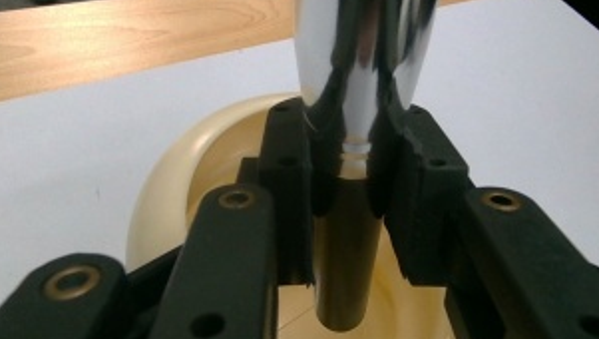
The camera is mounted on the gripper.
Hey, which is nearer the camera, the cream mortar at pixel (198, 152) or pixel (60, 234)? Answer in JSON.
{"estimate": "cream mortar at pixel (198, 152)"}
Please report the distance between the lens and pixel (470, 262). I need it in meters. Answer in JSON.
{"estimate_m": 0.076}
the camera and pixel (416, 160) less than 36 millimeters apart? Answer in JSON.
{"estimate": false}
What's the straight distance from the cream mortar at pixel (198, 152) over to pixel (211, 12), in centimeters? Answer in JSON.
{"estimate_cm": 26.7}
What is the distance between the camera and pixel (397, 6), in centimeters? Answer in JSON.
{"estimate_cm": 7.2}
